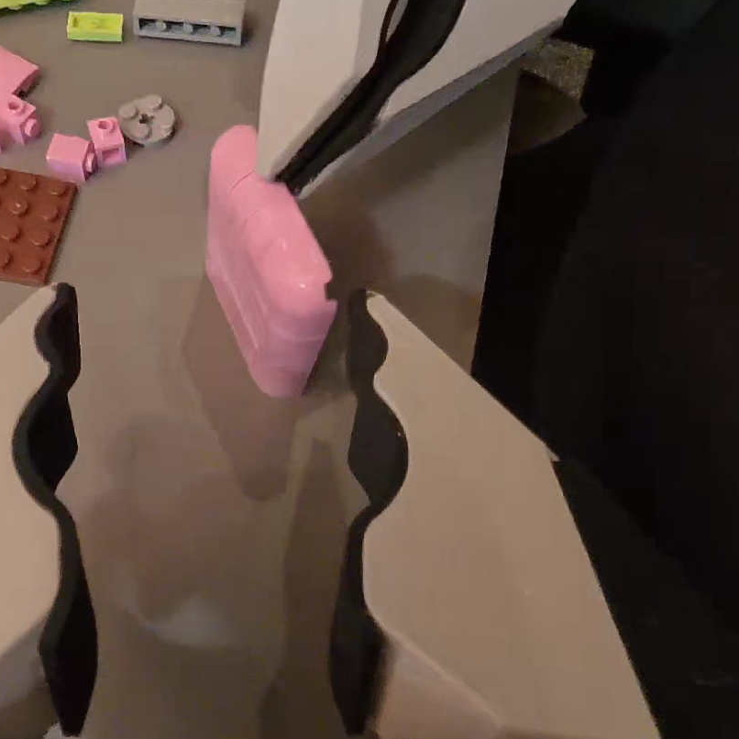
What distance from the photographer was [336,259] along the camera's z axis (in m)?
0.198

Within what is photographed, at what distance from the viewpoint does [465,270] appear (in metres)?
0.205

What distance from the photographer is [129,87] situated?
0.207 m

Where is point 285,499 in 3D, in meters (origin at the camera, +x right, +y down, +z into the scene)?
(-0.021, 0.030, 0.169)

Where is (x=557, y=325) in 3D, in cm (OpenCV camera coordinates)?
(4.4, -1.1, 19.5)

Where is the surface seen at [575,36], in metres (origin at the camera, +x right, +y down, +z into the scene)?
(0.092, -0.158, 0.374)

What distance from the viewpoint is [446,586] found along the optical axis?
79 mm

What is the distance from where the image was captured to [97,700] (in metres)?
0.142

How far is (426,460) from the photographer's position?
0.314 ft

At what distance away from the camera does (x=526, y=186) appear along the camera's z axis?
0.772ft

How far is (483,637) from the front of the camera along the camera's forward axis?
0.244 ft

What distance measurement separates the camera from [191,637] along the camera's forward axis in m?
0.151
